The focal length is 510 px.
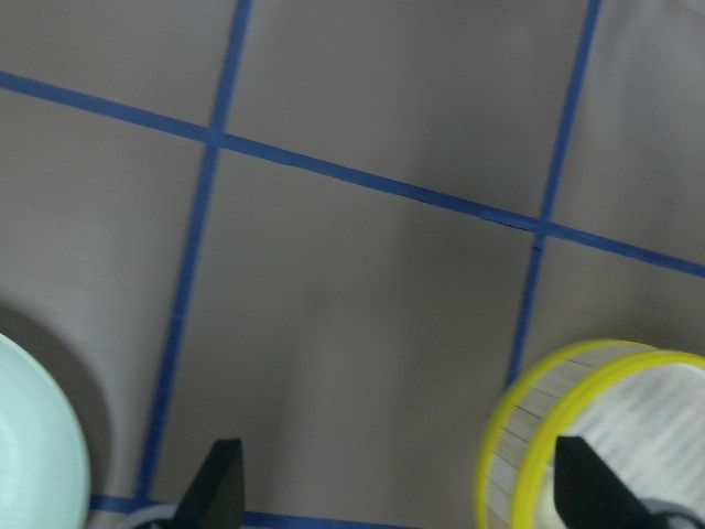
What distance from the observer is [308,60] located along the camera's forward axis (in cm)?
34.5

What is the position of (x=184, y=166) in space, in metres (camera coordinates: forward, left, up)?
(0.328, 0.111, 0.062)

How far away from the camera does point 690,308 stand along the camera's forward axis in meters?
0.423

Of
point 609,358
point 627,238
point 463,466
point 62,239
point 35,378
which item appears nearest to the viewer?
point 35,378

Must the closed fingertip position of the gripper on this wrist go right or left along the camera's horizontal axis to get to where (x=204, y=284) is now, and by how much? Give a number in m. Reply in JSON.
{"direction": "left", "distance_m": 0.111}

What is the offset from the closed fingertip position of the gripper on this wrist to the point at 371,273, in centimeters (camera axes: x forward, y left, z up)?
(19.8, 0.2, 5.1)

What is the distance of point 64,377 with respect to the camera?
1.026ft

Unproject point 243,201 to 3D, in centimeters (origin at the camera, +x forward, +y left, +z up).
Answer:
(33.7, 7.5, 4.1)

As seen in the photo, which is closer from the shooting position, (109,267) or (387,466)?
(109,267)

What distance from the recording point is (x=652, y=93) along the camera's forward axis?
41.2 cm

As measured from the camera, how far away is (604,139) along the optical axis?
402mm

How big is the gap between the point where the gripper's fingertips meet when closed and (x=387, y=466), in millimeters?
220

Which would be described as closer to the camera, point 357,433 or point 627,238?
point 357,433

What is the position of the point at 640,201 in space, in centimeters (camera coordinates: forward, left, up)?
(41.1, -22.9, 5.0)

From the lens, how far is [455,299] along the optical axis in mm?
373

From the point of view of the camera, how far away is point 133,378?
32.2cm

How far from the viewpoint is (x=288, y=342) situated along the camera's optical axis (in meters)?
0.345

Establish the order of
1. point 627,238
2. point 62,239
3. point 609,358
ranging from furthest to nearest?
point 627,238, point 609,358, point 62,239

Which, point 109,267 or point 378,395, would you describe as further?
point 378,395

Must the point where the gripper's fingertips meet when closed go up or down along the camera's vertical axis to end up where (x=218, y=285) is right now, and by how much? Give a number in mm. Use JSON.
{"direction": "up", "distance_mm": 44}

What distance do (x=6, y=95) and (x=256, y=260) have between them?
177 mm

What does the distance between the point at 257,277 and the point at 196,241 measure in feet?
0.147

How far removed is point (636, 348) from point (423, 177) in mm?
195

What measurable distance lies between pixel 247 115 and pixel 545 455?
287 millimetres

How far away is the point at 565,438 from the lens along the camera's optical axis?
0.142 meters

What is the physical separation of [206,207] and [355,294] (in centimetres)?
11.5

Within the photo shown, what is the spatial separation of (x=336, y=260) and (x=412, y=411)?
122 mm
